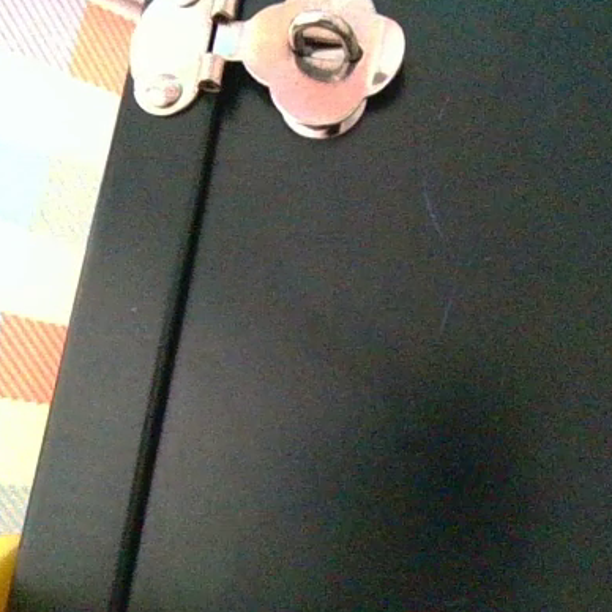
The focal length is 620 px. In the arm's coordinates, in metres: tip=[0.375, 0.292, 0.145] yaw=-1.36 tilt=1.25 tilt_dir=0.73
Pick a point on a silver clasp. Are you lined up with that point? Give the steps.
Silver clasp: at (317, 59)
Going straight down, the gripper lands at: (329, 559)
Offset right in the picture ≈ 0.035 m
Offset up in the picture ≈ 0.058 m
Picture right, in the arm's axes = (cos(yaw), sin(yaw)) = (cos(-1.36), sin(-1.36)) = (0.209, -0.978)
Picture up, in the arm's axes = (-sin(yaw), cos(yaw)) = (0.978, 0.209)
Move = offset right · picture right + offset up · picture up = 0.035 · (0.209, -0.978) + 0.058 · (0.978, 0.209) = (0.064, -0.022) m
Goal = tip + move = (0.375, 0.292) + (0.064, -0.022) = (0.439, 0.270) m
Distance to move = √(0.064² + (-0.022)²) = 0.068 m
Lined up (within 0.02 m)? 0.068 ≥ 0.02, so no
